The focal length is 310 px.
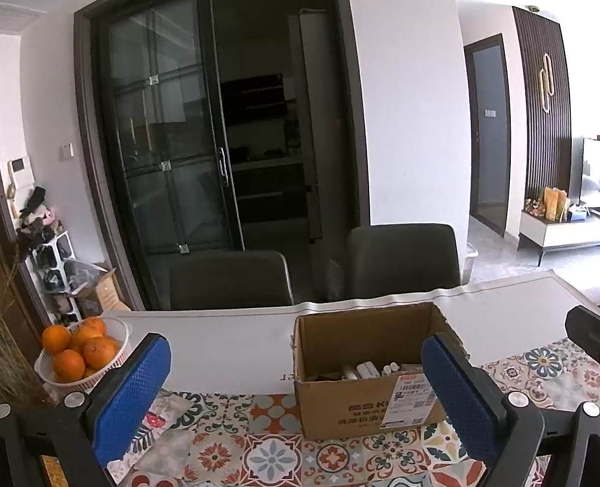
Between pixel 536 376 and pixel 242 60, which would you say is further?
pixel 242 60

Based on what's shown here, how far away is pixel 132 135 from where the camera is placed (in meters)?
1.481

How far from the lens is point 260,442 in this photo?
0.409 meters

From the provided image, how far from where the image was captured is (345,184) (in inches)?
66.89

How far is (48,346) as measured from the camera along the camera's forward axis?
0.494 metres

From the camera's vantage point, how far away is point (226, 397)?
506 millimetres

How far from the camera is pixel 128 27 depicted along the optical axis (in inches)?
47.86

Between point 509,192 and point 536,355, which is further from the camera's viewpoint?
point 509,192

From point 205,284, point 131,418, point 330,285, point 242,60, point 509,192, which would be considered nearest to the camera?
point 131,418

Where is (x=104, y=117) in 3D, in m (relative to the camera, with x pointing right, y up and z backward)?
(-1.143, 0.751, -1.408)

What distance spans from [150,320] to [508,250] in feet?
9.717

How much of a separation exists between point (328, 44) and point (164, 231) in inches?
56.81

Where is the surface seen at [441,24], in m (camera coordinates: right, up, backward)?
(0.735, 1.141, -1.152)

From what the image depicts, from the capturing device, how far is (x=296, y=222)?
3.551m

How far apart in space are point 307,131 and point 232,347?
4.327ft

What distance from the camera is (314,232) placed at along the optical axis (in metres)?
1.848

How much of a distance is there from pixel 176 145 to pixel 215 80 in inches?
16.37

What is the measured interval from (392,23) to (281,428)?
5.413ft

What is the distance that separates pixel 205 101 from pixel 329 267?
122.5cm

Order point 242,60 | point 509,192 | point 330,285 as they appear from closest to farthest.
point 330,285, point 509,192, point 242,60

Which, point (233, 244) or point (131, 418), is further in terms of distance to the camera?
point (233, 244)

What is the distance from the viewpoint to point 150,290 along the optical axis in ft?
6.091

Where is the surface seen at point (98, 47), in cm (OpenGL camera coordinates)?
(-118.8, 117.7, -122.8)
